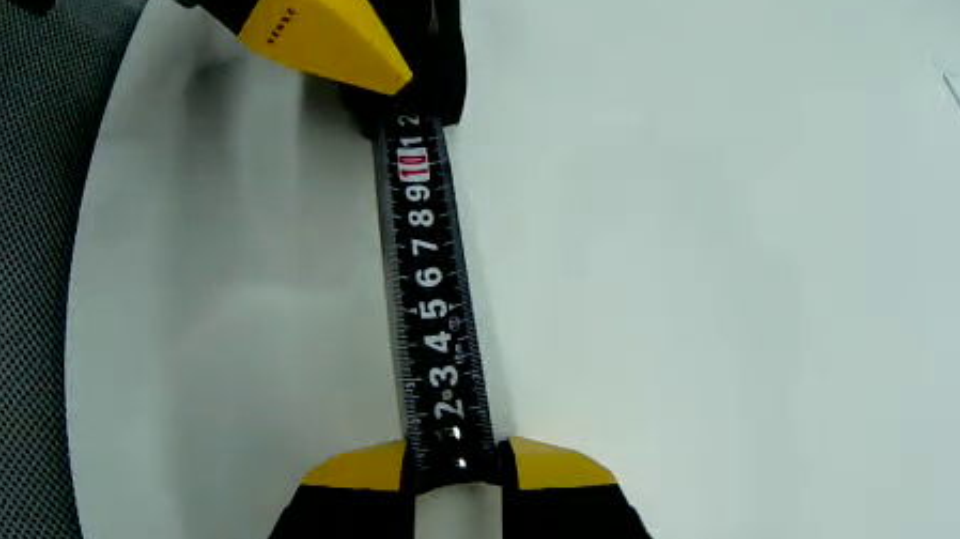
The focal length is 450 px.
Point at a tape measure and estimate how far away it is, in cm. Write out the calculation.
Pixel: (439, 368)
Endpoints: (389, 306), (470, 296)
Size in pixels = sqrt((470 - 389)^2 + (306 - 296)^2) = 82 px
Physical size: about 2.3 cm
Distance from the camera = focal length * physical size / size in pixels = 450 * 2.3 / 82 = 12.6 cm
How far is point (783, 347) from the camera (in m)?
0.126
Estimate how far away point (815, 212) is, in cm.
14.4
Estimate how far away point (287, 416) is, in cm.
13.0
